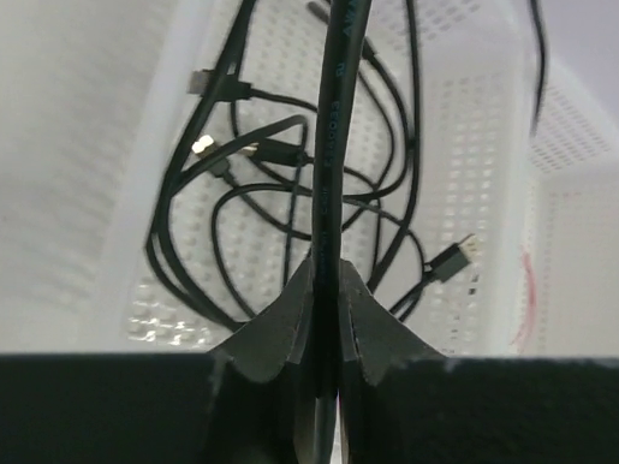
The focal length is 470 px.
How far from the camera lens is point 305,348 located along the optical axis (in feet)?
0.285

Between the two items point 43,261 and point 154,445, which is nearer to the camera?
point 154,445

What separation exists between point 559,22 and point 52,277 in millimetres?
412

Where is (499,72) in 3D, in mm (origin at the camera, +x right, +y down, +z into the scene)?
(153, -128, 367)

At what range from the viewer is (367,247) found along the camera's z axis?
380mm

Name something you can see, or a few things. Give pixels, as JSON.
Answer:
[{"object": "black cable", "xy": [335, 101]}]

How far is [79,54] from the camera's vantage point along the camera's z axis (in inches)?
10.35

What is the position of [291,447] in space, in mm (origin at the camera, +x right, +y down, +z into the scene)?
(-2, 29, 65)

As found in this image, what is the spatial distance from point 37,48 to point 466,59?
310 mm

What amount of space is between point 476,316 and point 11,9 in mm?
333

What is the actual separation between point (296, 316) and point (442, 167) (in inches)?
12.32

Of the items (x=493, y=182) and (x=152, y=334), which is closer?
(x=152, y=334)

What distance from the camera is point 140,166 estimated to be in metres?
0.181

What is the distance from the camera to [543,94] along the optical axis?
0.403 metres

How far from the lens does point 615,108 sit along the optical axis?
0.468 m

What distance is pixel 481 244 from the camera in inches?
13.44

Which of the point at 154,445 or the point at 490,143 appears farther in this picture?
the point at 490,143

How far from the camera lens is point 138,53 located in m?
0.282
